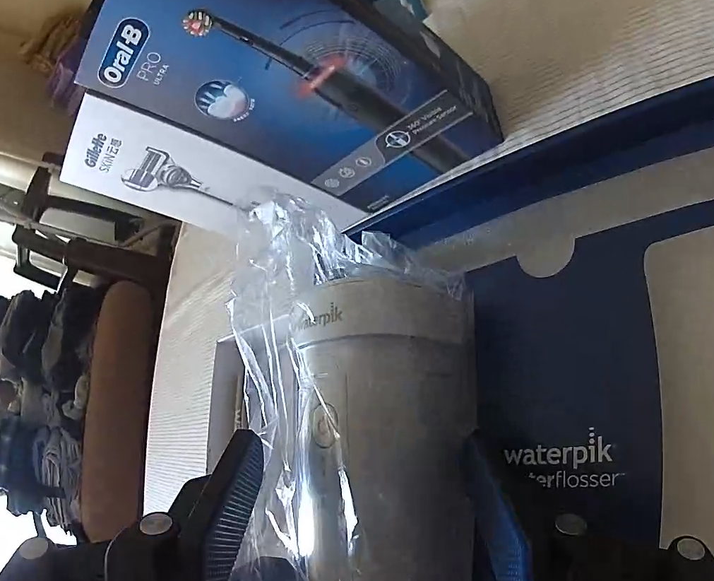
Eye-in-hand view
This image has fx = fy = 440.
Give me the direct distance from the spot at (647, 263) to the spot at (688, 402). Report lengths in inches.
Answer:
Roughly 1.5 inches.
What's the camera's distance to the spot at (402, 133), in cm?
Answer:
The depth is 23.6 centimetres.
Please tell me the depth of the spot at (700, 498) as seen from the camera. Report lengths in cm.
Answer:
The camera is 6.7 centimetres from the spot at (700, 498).
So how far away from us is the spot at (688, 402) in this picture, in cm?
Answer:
I'd estimate 7.6 centimetres.
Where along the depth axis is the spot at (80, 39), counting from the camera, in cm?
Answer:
It's roughly 137.9 centimetres from the lens.
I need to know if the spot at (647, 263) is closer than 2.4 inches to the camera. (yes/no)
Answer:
No.
